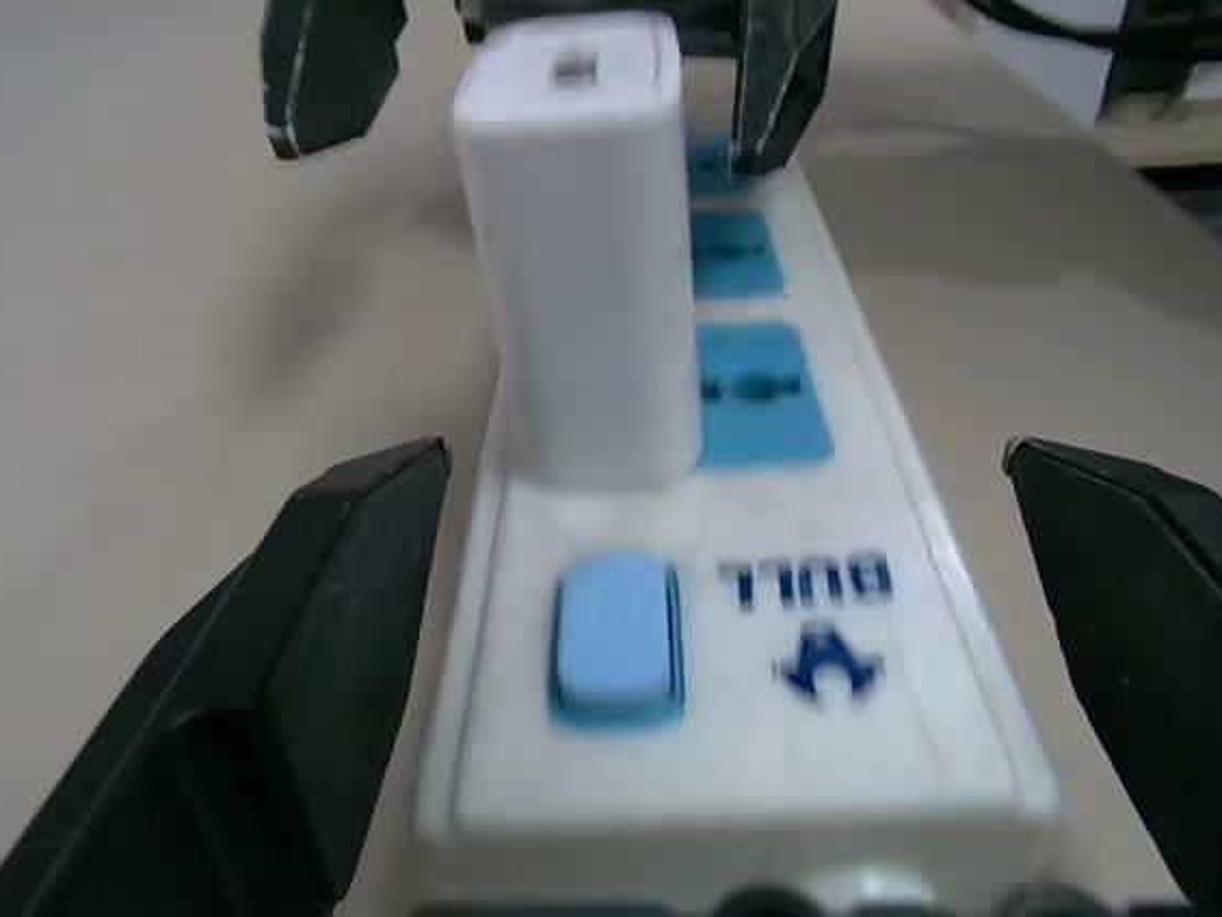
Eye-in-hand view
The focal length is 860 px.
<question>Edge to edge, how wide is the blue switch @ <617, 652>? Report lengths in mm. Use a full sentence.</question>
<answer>The width of the blue switch @ <617, 652> is 13 millimetres.</answer>
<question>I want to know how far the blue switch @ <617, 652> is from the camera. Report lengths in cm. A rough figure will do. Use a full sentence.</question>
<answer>The range from the camera to the blue switch @ <617, 652> is 9 centimetres.</answer>
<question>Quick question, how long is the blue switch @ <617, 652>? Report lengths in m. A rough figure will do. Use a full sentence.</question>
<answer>Along its longest axis, the blue switch @ <617, 652> measures 0.02 metres.</answer>
